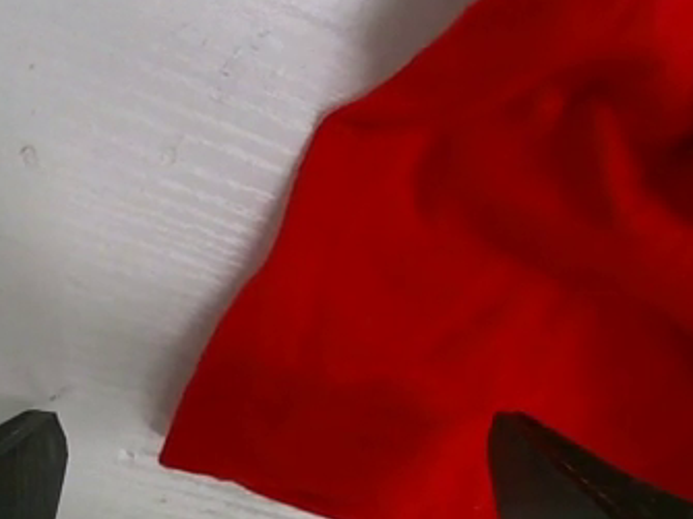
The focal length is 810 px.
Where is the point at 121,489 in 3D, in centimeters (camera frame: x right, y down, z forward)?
(-4.6, 4.7, 15.9)

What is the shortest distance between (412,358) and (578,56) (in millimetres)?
67

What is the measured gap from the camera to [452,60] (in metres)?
0.141

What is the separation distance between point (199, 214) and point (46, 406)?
0.048 metres

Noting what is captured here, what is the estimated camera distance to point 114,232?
0.147 m

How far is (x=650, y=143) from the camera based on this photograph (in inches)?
5.56

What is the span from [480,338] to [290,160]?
0.053 meters

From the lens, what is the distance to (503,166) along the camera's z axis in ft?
0.495

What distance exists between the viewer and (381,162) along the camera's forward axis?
0.508ft

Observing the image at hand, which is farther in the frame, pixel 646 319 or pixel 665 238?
pixel 646 319

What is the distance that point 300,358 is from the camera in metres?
0.159

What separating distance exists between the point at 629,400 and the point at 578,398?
0.035ft

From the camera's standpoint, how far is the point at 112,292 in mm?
150

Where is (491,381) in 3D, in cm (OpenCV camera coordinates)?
(3.0, 2.6, 17.1)

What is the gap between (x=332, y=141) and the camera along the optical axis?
0.153 metres

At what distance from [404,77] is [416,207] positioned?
0.024 meters

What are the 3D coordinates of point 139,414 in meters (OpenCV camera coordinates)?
(-0.041, 0.031, 0.157)

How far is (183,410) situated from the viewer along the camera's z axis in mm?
154

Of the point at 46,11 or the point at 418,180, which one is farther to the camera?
the point at 418,180
